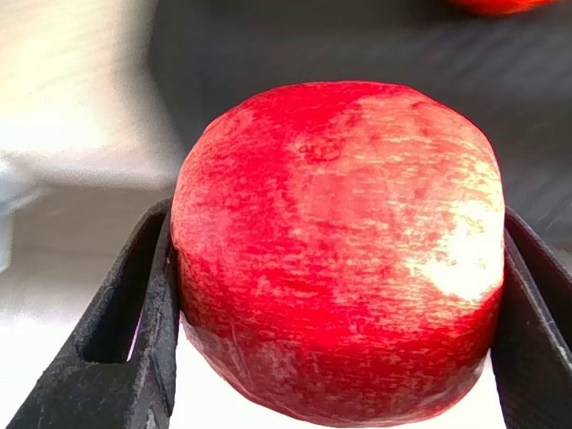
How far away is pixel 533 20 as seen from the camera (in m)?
0.251

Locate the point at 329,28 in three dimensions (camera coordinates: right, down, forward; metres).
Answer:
(0.022, -0.095, 0.262)

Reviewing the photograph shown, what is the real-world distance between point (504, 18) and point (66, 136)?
0.241 meters

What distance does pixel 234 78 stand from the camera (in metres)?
0.258

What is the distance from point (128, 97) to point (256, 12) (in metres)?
0.088

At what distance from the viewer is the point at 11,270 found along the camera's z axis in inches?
46.15

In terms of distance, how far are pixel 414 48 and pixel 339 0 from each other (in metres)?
0.048

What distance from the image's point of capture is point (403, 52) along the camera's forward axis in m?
0.254

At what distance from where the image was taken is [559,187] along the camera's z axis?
0.749 feet

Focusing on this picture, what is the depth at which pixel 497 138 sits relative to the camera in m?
0.237

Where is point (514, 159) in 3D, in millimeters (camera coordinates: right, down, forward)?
(104, -25, 234)

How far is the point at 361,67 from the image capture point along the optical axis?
25.4 cm

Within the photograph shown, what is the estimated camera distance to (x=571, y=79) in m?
0.242

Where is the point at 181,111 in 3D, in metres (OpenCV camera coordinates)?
(-0.050, -0.049, 0.241)

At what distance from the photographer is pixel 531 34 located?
0.819 feet
